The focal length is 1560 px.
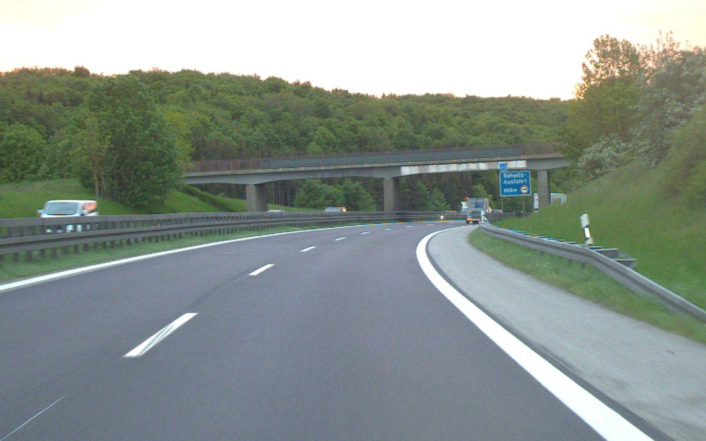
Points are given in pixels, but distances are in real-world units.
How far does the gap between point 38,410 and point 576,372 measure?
5138 mm

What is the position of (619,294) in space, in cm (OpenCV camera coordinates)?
(416, 115, 2444)

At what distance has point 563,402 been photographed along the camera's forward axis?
12.2m

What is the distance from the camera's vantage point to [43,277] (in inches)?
1170

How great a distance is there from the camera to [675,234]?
39.8 meters

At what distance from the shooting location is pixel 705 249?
108ft

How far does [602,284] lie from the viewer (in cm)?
2640

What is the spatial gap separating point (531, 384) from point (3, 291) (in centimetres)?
1411

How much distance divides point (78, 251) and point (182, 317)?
19630 millimetres

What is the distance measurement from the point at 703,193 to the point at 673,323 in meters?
26.5

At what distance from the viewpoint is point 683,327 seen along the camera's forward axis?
1866 centimetres

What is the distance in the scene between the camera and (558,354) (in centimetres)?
1593

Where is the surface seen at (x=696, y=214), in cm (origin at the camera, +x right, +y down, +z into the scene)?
(978, -18, 4452)

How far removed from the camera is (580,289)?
27.3 m

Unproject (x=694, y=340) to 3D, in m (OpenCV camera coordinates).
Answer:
(3.83, 1.33, 17.51)

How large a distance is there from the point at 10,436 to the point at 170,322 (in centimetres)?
941

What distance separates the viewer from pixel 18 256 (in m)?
32.9

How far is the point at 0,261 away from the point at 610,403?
2141cm
